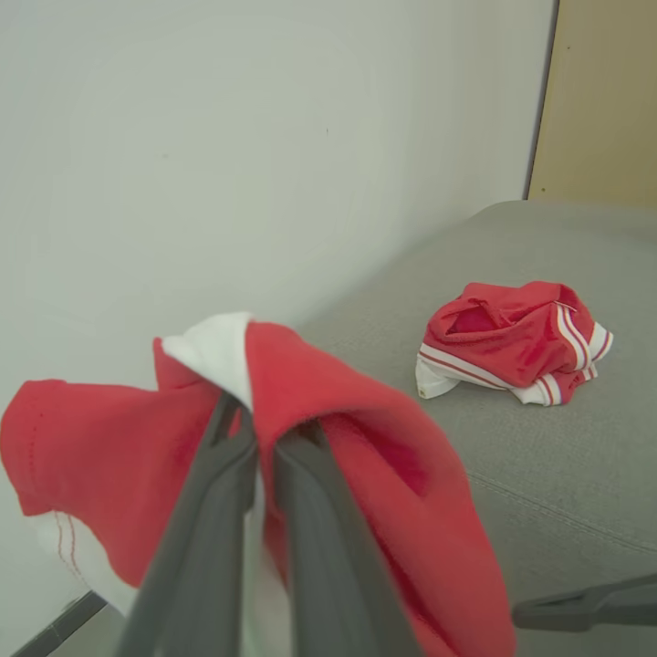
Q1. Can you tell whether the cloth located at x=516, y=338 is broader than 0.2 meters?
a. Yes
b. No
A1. b.

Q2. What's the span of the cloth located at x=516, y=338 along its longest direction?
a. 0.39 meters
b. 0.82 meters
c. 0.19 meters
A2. c.

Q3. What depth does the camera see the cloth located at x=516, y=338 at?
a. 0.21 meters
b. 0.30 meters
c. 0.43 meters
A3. c.

